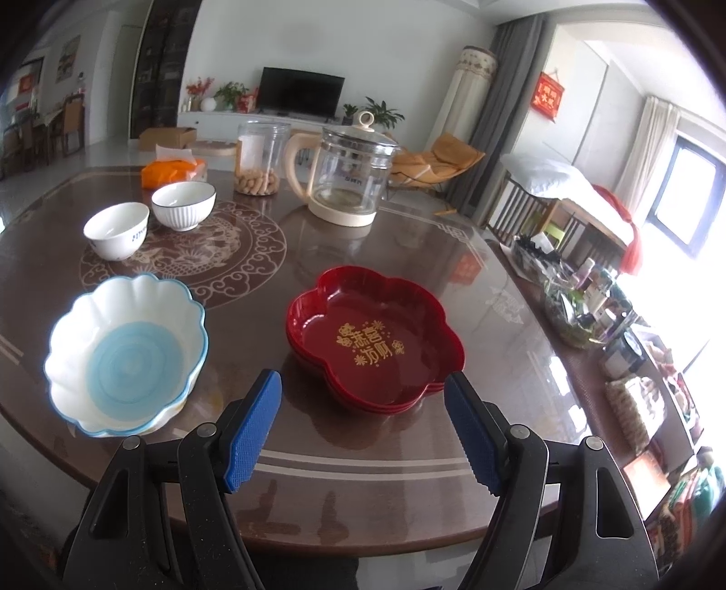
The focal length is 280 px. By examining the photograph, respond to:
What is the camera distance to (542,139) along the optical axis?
1765 mm

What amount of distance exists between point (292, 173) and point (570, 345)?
74.2cm

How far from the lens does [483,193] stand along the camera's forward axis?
2.279 m

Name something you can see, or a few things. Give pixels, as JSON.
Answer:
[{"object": "small bowls", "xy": [118, 229]}]

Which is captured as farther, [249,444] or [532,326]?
[532,326]

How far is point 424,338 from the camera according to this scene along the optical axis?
1.025ft

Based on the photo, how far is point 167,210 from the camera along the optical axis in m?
0.323

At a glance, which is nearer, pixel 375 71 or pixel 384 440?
pixel 384 440

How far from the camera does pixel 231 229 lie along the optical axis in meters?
0.419

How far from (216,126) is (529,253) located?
3.029 meters

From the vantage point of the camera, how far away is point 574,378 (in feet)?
1.534

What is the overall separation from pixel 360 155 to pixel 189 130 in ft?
9.272

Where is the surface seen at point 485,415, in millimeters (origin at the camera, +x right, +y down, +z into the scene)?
(41, 37, 79)

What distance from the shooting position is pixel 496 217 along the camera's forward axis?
7.100ft

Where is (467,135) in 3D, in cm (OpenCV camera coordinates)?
(105.0, -160.5, 222.9)

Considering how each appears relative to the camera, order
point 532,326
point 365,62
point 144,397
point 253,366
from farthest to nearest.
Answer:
1. point 365,62
2. point 532,326
3. point 253,366
4. point 144,397

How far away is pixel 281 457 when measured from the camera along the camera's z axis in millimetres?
198

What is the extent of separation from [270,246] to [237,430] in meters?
0.374
